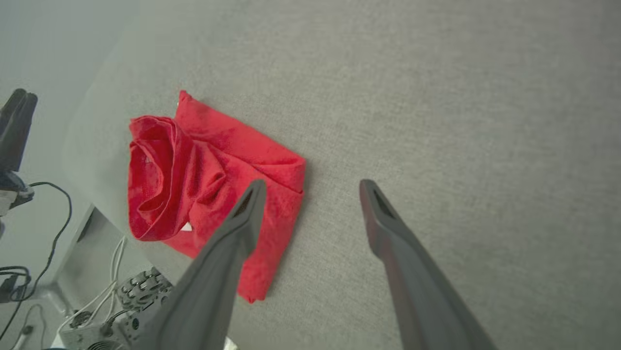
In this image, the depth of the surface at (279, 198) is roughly 21.2 cm.
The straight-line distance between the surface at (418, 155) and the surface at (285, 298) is 17.3 cm.
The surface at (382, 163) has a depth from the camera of 20.6 cm.
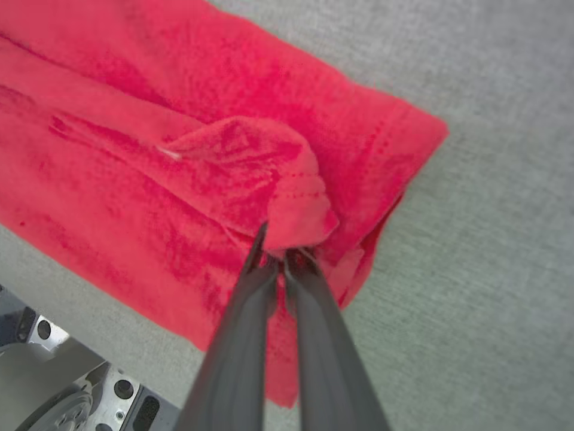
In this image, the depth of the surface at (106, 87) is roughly 12.3 cm.
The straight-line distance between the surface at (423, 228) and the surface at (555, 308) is 5.4 cm.
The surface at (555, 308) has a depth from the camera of 10.3 cm.
